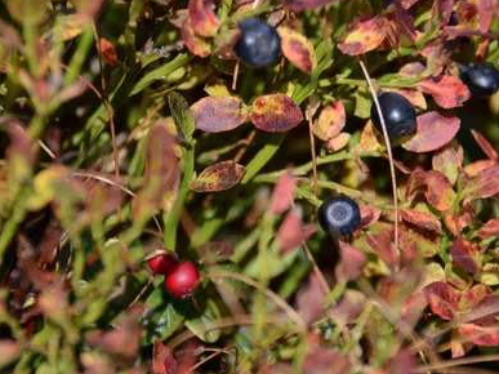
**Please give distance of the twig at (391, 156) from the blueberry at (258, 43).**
about 3.5 centimeters

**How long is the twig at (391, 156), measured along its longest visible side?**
about 3.6 centimeters

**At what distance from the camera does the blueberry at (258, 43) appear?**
about 21.3 centimeters

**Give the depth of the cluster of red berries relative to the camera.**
about 23.0 centimeters

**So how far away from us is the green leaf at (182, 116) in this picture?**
about 22.1 centimeters

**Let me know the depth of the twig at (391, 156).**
about 23.1 centimeters

